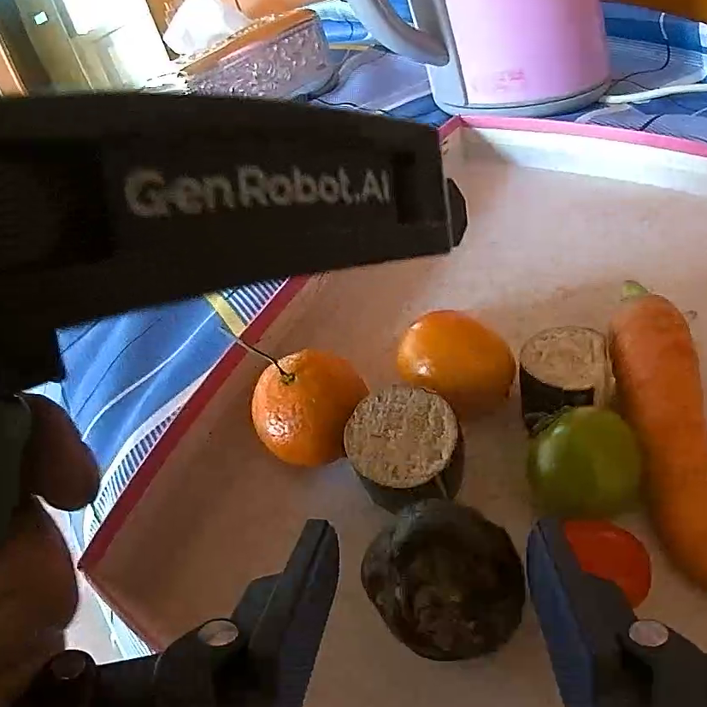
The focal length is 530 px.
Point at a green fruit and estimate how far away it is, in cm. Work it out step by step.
Location: (582, 460)
Endpoints: (584, 407), (584, 516)
Size in the image = 516 - 407 = 109 px
True size ~ 2.9 cm
Depth = focal length * true size / size in the image = 530 * 2.9 / 109 = 14.1 cm
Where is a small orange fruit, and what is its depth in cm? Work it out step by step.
Location: (303, 406)
Endpoints: (283, 461), (326, 351)
Size in the image = sqrt((326 - 283)**2 + (461 - 351)**2) = 118 px
True size ~ 3.8 cm
Depth = focal length * true size / size in the image = 530 * 3.8 / 118 = 17.1 cm
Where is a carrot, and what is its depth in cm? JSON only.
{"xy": [654, 356], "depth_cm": 14.8}
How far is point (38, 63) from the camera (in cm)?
244.9
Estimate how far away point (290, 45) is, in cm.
41.9
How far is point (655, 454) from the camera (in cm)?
13.6
